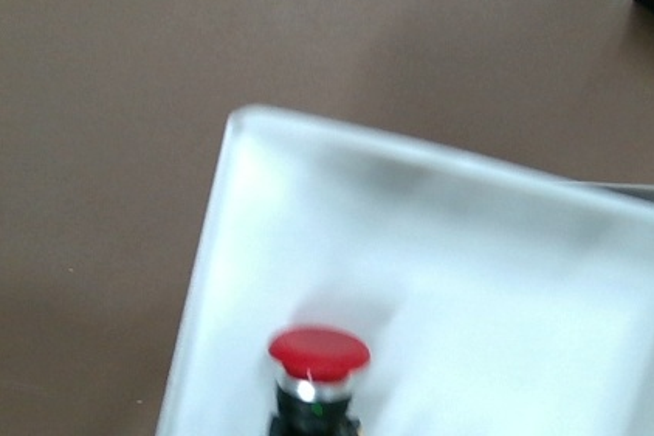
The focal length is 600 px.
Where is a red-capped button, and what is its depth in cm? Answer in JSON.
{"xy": [313, 352], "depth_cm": 24.5}
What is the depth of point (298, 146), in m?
0.25
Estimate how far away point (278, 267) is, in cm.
25.8
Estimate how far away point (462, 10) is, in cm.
37.7
